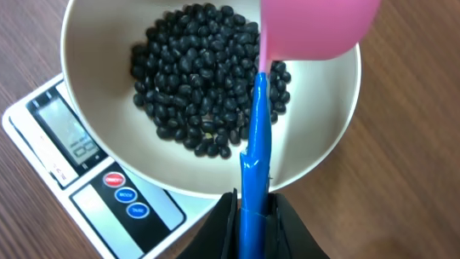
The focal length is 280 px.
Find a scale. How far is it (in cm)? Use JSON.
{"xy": [132, 215], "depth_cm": 20.0}
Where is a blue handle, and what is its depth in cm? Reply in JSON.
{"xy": [256, 156], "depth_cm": 8.1}
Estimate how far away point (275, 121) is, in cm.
21.4
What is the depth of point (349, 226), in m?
0.254
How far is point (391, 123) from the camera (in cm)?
28.8
